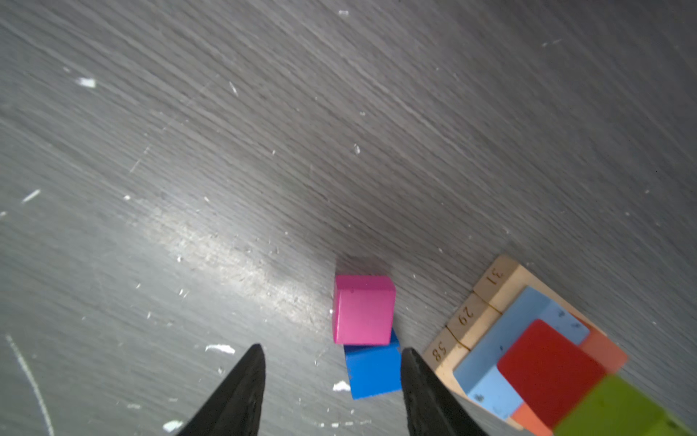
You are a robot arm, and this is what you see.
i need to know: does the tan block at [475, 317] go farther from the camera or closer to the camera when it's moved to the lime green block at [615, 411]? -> Closer.
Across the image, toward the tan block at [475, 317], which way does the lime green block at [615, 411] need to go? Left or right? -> Left.
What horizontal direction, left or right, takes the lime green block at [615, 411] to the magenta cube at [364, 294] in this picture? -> Left.
